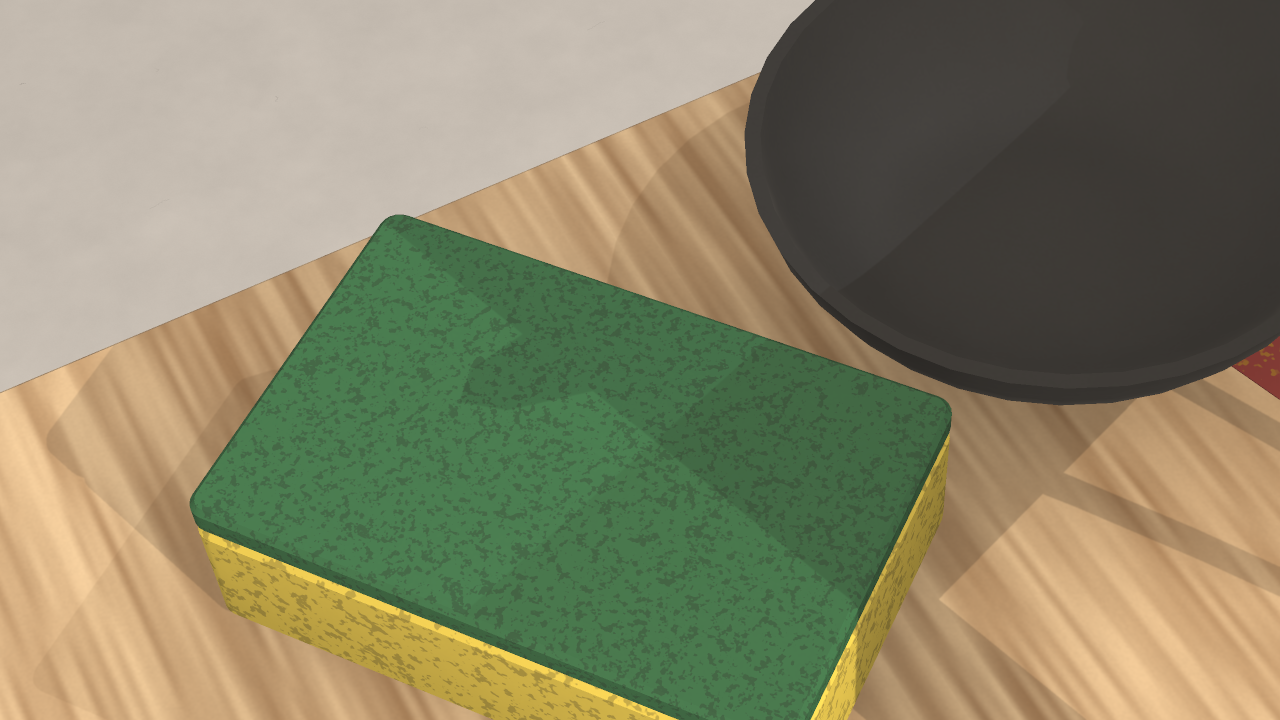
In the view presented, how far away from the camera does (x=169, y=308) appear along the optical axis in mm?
1587

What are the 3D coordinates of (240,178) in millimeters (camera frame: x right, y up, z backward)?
(-280, 127, -1654)

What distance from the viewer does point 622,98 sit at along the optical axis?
5.515ft

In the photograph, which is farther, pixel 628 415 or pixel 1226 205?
pixel 1226 205

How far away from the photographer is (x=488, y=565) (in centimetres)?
38.0

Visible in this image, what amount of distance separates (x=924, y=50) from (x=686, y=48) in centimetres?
124.7

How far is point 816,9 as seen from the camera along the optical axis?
45.6 cm

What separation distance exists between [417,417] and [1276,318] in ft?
0.486

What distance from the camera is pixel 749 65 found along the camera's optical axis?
1694 millimetres

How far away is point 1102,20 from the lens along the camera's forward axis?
47.0 centimetres

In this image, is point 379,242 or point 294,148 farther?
point 294,148

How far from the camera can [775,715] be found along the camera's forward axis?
1.184 ft

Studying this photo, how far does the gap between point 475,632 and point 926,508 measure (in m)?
0.081

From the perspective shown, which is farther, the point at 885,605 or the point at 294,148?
the point at 294,148

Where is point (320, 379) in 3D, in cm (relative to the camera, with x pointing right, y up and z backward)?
(-5.5, -0.3, -40.5)

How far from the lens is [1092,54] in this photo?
47.2cm

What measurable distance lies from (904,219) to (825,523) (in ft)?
0.314
